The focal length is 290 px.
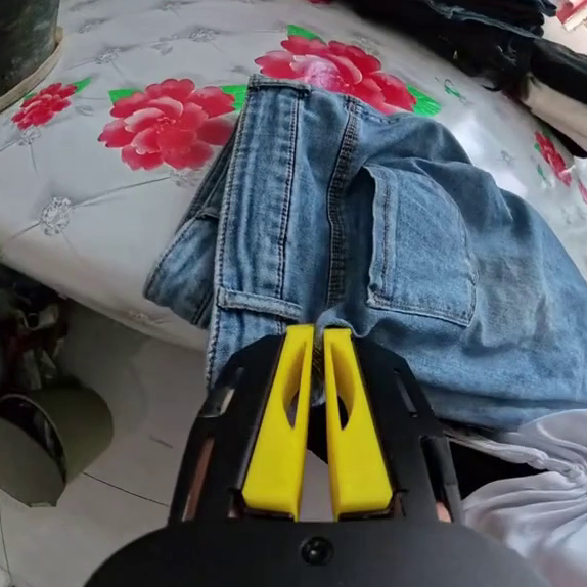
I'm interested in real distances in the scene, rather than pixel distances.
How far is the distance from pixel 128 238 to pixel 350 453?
0.201 meters

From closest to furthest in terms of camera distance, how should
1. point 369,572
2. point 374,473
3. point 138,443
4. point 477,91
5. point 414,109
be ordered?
point 369,572 → point 374,473 → point 414,109 → point 477,91 → point 138,443

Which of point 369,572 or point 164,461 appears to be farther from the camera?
point 164,461

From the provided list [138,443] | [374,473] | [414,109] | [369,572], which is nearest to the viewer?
[369,572]

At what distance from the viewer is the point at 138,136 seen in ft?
0.686

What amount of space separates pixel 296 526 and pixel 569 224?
63.0 cm

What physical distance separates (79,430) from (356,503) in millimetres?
827

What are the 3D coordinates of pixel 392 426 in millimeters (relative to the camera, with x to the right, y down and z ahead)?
(27, 37, 71)

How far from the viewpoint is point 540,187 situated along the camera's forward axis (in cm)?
36.2

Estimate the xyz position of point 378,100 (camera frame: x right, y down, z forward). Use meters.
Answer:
(0.092, -0.226, 0.286)

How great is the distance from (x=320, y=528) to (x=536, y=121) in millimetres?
797

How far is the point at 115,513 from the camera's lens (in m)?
0.710

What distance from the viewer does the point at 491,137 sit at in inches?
13.52

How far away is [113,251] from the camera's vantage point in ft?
0.617

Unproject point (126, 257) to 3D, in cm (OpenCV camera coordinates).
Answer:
(-12.0, -2.8, 19.0)

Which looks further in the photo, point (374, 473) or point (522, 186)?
point (522, 186)

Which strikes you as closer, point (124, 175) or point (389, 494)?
point (389, 494)

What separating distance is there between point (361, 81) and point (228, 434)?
375mm

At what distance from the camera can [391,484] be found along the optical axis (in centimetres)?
5.7

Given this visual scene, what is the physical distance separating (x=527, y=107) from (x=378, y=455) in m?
0.751

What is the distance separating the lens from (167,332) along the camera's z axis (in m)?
0.213

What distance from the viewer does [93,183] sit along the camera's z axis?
190 mm

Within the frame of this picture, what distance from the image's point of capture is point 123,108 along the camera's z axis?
214mm
